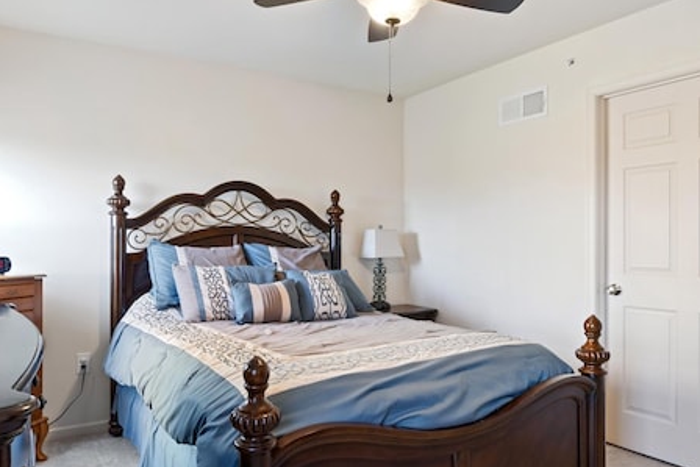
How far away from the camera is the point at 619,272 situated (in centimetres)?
330

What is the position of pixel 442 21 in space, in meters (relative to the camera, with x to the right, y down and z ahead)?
(0.54, -1.24, 3.21)

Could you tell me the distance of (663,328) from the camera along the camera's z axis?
3072 millimetres

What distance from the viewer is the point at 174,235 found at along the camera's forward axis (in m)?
3.80

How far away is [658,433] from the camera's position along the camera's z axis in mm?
3065

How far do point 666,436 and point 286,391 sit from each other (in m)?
2.44

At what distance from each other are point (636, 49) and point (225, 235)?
2.84 m

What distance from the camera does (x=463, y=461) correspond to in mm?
1919

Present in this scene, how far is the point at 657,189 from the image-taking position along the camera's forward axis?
3.12 meters

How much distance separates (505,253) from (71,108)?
3.09 metres

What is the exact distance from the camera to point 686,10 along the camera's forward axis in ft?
9.62

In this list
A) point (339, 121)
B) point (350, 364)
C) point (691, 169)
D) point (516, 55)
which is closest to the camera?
point (350, 364)

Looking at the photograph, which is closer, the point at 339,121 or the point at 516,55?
the point at 516,55

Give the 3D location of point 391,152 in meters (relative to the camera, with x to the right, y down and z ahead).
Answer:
(0.37, -0.72, 4.87)

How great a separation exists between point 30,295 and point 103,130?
1.22 meters

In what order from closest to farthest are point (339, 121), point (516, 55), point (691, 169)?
point (691, 169), point (516, 55), point (339, 121)

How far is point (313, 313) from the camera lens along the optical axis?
10.4ft

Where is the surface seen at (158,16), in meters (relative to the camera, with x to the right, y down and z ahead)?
(-1.10, -1.25, 3.15)

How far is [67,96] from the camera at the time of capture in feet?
11.4

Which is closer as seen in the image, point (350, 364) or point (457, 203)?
point (350, 364)

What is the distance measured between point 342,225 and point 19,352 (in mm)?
3493

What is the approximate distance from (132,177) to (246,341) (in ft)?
5.65

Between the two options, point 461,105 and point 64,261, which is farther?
point 461,105
